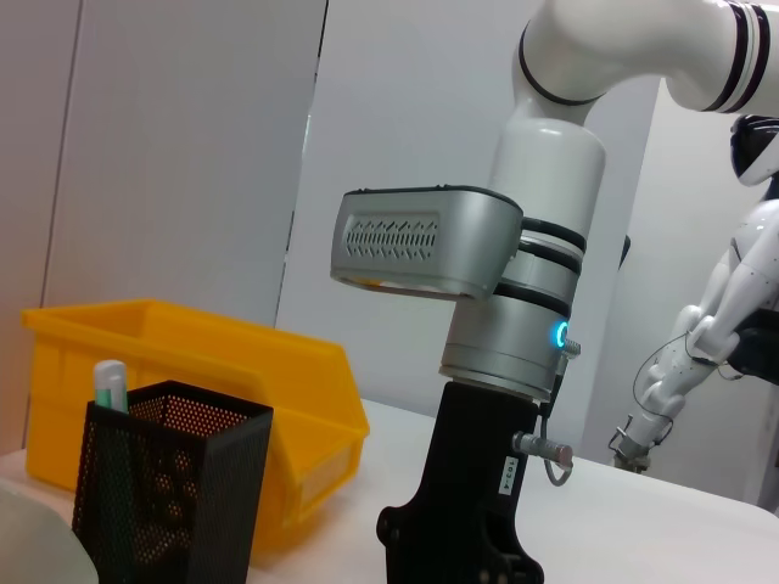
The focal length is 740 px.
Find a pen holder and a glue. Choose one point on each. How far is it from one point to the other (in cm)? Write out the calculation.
Pen holder: at (172, 488), depth ~ 36.3 cm
Glue: at (111, 385), depth ~ 38.2 cm
Offset across the image ~ 6.0 cm
Depth offset = 38.2 - 36.3 = 1.9 cm
Straight-line distance = sqrt(offset across the image**2 + depth offset**2) = sqrt(6.0**2 + 1.9**2) = 6.3 cm
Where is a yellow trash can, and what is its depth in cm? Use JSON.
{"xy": [245, 378], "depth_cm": 45.1}
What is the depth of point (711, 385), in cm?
240.2
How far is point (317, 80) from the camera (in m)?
0.911
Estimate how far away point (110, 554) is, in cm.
37.7
